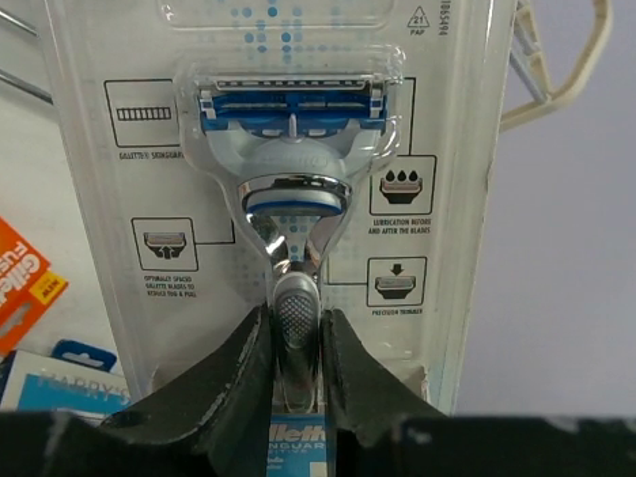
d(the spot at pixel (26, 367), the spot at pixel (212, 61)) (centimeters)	34
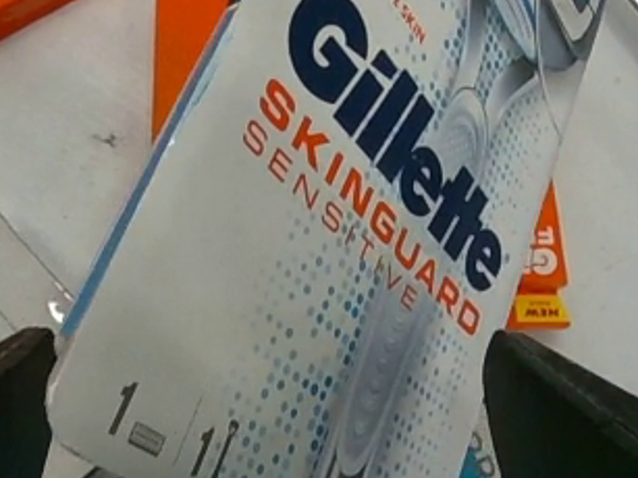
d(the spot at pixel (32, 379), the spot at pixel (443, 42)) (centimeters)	10
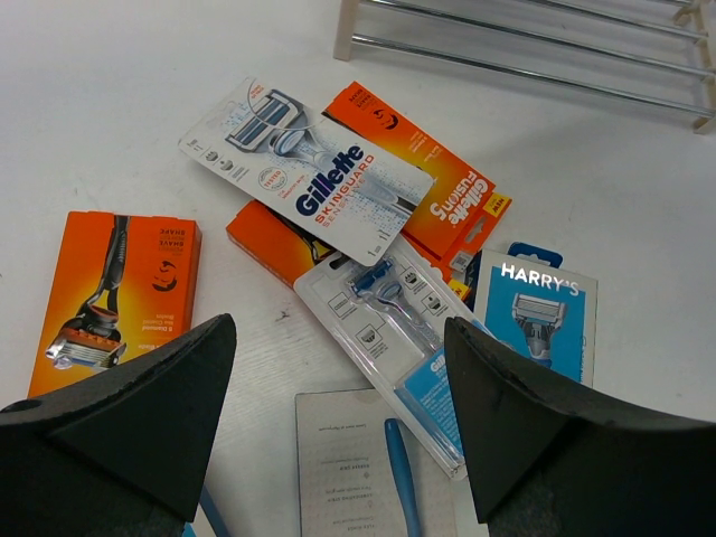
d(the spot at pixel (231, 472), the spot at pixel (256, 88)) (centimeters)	33
